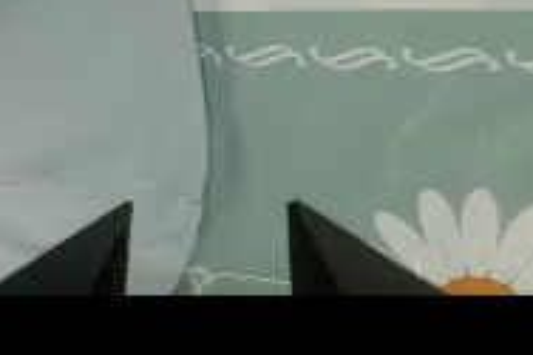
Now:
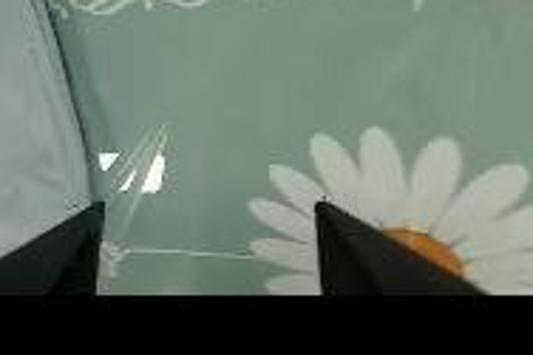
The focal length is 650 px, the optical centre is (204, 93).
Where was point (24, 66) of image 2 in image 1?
[164, 98]
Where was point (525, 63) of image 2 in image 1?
out of view
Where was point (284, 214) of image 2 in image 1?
hidden
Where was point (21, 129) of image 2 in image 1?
[145, 153]
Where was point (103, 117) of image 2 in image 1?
[228, 153]
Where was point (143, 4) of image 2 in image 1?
[293, 62]
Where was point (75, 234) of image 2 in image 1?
on the gripper
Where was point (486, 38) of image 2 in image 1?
out of view
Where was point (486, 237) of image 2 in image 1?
out of view
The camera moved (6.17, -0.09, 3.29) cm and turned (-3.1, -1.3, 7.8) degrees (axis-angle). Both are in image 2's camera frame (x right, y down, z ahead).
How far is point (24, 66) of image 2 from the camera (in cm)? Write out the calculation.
In image 1: (164, 98)
Lens distortion: small
With the camera's turn undone = (164, 98) rotated by (3.1, 1.3, -7.8) degrees = (177, 67)
Disparity in x = 177 - 24 = 153 px
Pixels from centre = 177 - 204 = -27 px
Depth = (focal length × move right - pixels from centre × move ahead) / disparity = (650 × 6.17 - (-27) × 3.29) / 153 = (4010.5 - (-88.83)) / 153 = 4099.33 / 153 = 26.8 cm
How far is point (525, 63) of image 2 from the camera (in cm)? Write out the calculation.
In image 1: out of view, so can't triangulate
Depth by eye ≈ 19.8 cm
